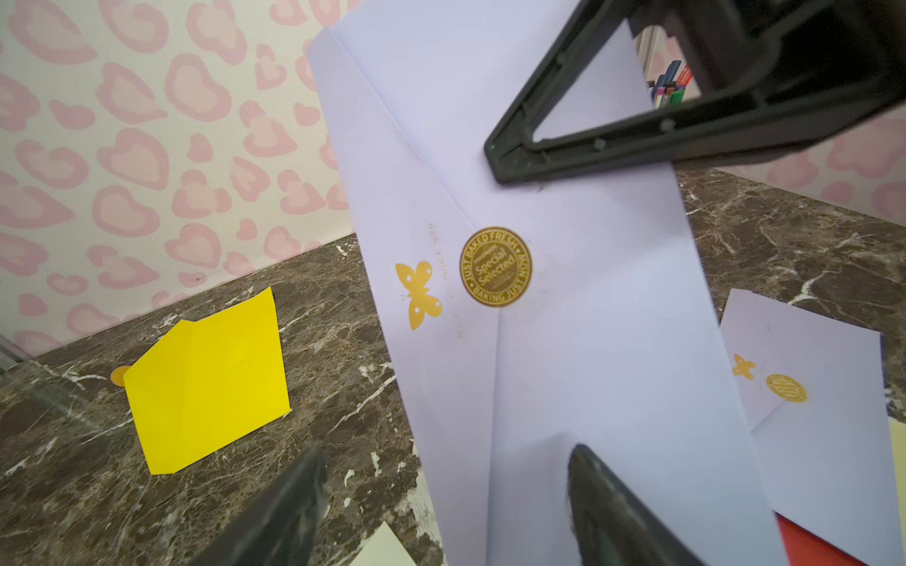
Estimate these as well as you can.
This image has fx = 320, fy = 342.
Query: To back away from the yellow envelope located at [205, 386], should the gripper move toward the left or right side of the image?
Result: right
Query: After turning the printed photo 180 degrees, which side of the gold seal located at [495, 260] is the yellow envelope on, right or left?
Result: right
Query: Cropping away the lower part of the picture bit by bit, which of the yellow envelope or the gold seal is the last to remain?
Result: the gold seal
